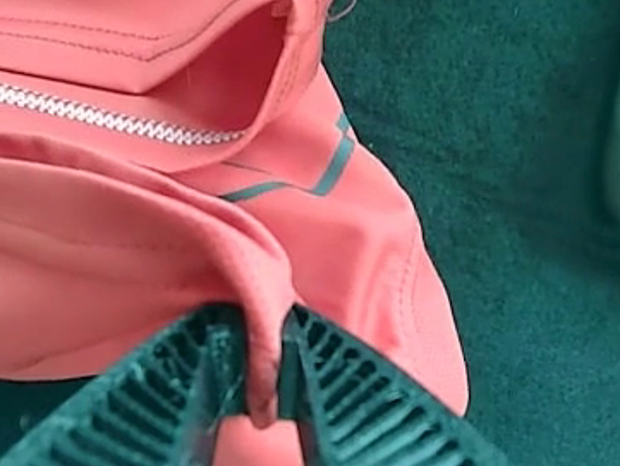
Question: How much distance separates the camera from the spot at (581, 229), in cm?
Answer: Looks like 26.1 centimeters.

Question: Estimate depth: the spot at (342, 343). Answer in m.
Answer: Maybe 0.116 meters.

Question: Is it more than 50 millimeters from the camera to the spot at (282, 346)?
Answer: yes

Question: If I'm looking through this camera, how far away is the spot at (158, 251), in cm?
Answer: I'd say 13.8 centimeters.

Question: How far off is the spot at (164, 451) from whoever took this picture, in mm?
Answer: About 94 millimeters from the camera.

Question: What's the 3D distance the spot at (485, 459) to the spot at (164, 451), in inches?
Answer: They're about 1.5 inches apart.

